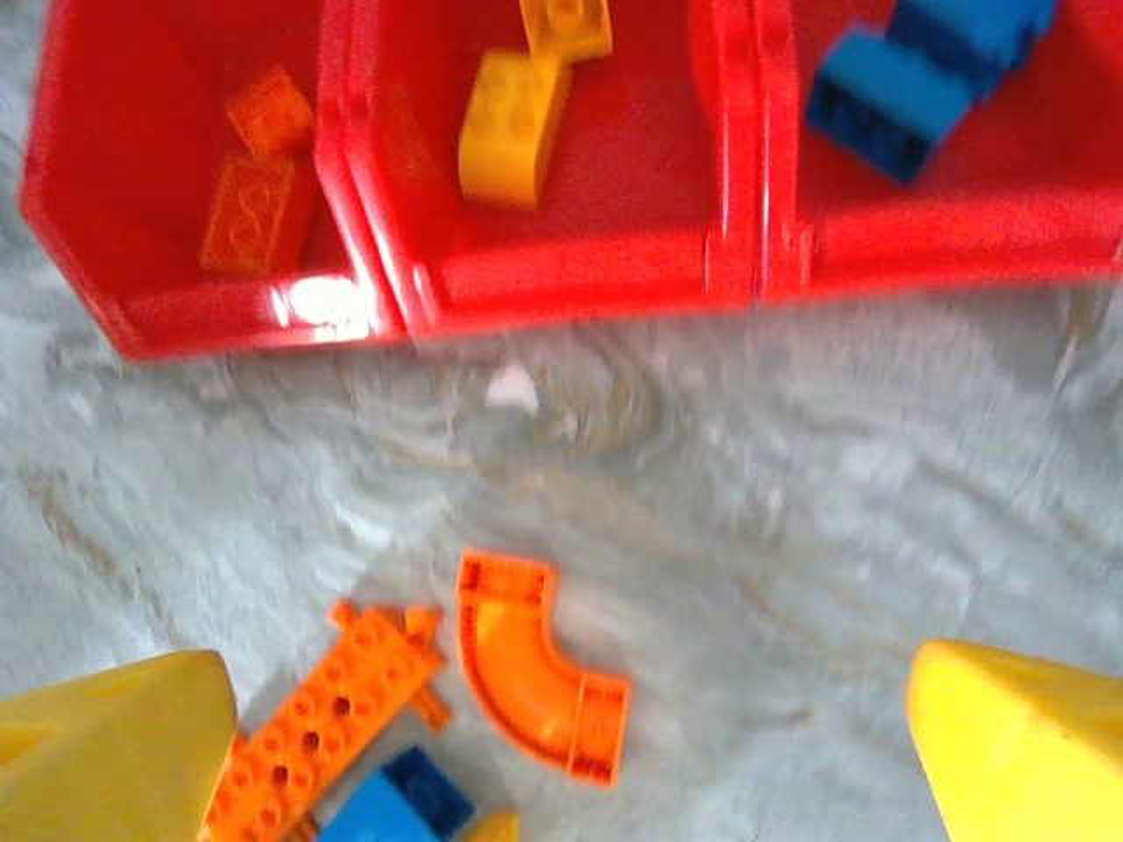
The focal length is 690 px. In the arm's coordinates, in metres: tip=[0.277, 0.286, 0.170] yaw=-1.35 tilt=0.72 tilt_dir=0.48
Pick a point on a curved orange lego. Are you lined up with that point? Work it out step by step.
Curved orange lego: pixel (564, 714)
Going straight down, the gripper lands at: (668, 628)
Offset right in the picture ≈ -0.034 m
Offset up in the picture ≈ -0.026 m
Picture right, in the arm's axes = (cos(yaw), sin(yaw)) = (cos(-1.35), sin(-1.35)) = (0.219, -0.976)
Picture up, in the arm's axes = (-sin(yaw), cos(yaw)) = (0.976, 0.219)
Move = offset right × picture right + offset up × picture up = -0.034 × (0.219, -0.976) + (-0.026) × (0.976, 0.219) = (-0.033, 0.027) m
Target = tip + move = (0.277, 0.286) + (-0.033, 0.027) = (0.244, 0.313) m
Length of the move = √((-0.033)² + 0.027²) = 0.043 m
Lined up (within 0.02 m)? 0.043 ≥ 0.02, so no
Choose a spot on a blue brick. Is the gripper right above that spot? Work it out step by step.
Blue brick: pixel (883, 100)
Going straight down, the gripper lands at: (668, 628)
Offset right in the picture ≈ 0.082 m
Offset up in the picture ≈ 0.166 m
Picture right, in the arm's axes = (cos(yaw), sin(yaw)) = (cos(-1.35), sin(-1.35)) = (0.219, -0.976)
Picture up, in the arm's axes = (-sin(yaw), cos(yaw)) = (0.976, 0.219)
Move = offset right × picture right + offset up × picture up = 0.082 × (0.219, -0.976) + 0.166 × (0.976, 0.219) = (0.180, -0.044) m
Target = tip + move = (0.277, 0.286) + (0.180, -0.044) = (0.457, 0.242) m
Length of the move = √(0.180² + (-0.044)²) = 0.185 m
Lined up (within 0.02 m)? 0.185 ≥ 0.02, so no
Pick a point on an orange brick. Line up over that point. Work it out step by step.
Orange brick: pixel (264, 197)
Going straight down, the gripper lands at: (668, 628)
Offset right in the picture ≈ -0.151 m
Offset up in the picture ≈ 0.171 m
Picture right, in the arm's axes = (cos(yaw), sin(yaw)) = (cos(-1.35), sin(-1.35)) = (0.219, -0.976)
Picture up, in the arm's axes = (-sin(yaw), cos(yaw)) = (0.976, 0.219)
Move = offset right × picture right + offset up × picture up = -0.151 × (0.219, -0.976) + 0.171 × (0.976, 0.219) = (0.134, 0.185) m
Target = tip + move = (0.277, 0.286) + (0.134, 0.185) = (0.411, 0.471) m
Length of the move = √(0.134² + 0.185²) = 0.228 m
Lined up to begin with (within 0.02 m)? 0.228 ≥ 0.02, so no
